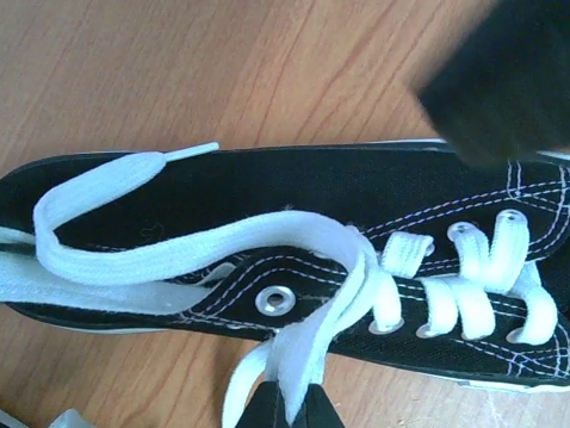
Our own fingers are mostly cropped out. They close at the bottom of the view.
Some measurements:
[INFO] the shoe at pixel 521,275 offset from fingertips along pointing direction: 2 inches
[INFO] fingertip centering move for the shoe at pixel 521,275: 3 inches to the right / 0 inches up
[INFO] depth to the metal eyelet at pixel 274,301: 5 inches
